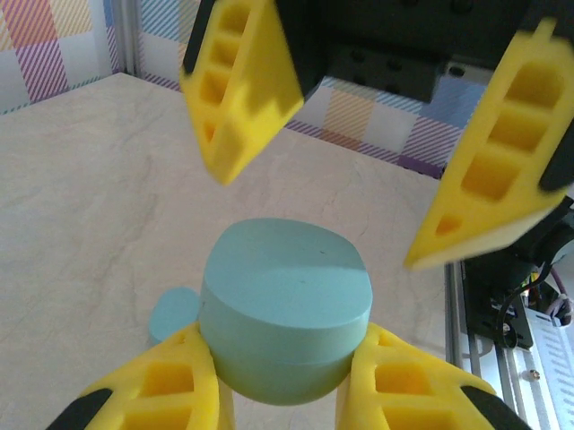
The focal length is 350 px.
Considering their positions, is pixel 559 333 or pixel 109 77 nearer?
pixel 559 333

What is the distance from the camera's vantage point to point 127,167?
0.511 metres

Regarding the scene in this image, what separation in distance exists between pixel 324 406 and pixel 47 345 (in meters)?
0.244

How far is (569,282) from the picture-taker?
497 millimetres

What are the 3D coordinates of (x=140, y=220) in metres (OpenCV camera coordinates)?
(-0.174, 0.006, 0.433)

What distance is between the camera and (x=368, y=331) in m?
0.079

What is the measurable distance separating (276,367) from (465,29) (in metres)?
0.118

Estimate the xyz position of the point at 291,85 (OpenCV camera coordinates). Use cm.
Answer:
(0.4, -5.3, 14.2)

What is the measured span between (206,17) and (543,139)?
4.15 inches

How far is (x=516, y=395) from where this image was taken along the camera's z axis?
34.4cm

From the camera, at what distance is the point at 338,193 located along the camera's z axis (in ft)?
1.839

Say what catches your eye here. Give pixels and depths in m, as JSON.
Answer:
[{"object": "case", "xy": [284, 309], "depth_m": 0.068}]

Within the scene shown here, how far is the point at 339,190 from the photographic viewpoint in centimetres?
56.6

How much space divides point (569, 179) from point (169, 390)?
0.317 ft

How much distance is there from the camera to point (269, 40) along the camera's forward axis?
0.118 metres

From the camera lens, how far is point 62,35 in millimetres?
636

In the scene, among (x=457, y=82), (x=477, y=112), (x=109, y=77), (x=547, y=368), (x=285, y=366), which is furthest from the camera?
(x=109, y=77)

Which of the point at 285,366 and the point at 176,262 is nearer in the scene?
the point at 285,366
